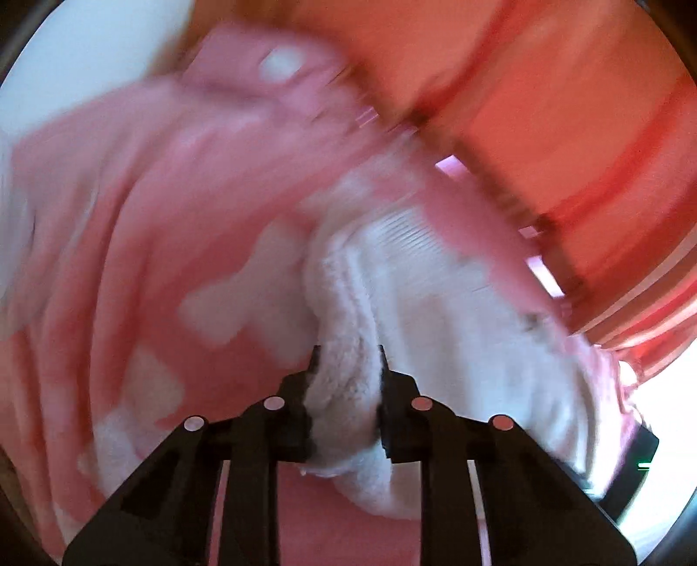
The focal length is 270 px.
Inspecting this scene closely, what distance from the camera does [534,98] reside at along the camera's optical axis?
0.269 m

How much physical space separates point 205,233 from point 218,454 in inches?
7.54

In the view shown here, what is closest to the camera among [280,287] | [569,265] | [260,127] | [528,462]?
[528,462]

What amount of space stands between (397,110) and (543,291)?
1.518 ft

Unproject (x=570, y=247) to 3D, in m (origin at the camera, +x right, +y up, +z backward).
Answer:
(0.472, 0.079, -0.419)

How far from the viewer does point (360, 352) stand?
0.100 m

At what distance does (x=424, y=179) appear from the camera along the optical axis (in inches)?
16.24

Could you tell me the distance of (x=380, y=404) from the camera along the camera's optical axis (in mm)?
86

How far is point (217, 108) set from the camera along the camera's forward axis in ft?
0.917

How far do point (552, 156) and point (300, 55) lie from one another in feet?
1.478

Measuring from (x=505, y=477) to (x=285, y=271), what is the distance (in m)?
0.202

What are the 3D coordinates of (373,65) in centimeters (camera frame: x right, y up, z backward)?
(4.1, 34.6, -31.8)

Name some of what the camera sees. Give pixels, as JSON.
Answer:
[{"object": "sweater", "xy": [436, 314]}]

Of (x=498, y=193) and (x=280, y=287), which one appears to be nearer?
(x=280, y=287)

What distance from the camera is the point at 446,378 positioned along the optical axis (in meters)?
0.217

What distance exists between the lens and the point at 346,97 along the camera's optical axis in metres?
0.389

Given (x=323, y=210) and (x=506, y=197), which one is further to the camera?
(x=506, y=197)

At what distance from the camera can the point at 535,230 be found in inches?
19.17
